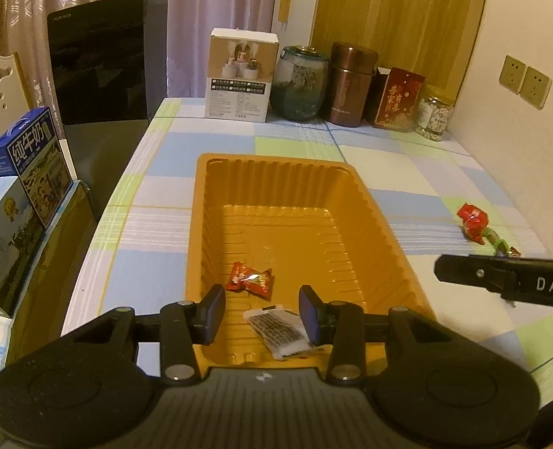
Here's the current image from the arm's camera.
**What's the camera depth reading for the surface at column 448, row 275?
1: 39 millimetres 2: 80 millimetres 3: 165 millimetres 4: 337 millimetres**
3: 165 millimetres

**Is the surface at column 55, row 371 at a shallower depth than the surface at column 133, row 151?
1: Yes 2: No**
1: Yes

**How do the surface at column 176, row 223 and the surface at column 440, row 59 compare, which is closer to the camera?
1: the surface at column 176, row 223 2: the surface at column 440, row 59**
1: the surface at column 176, row 223

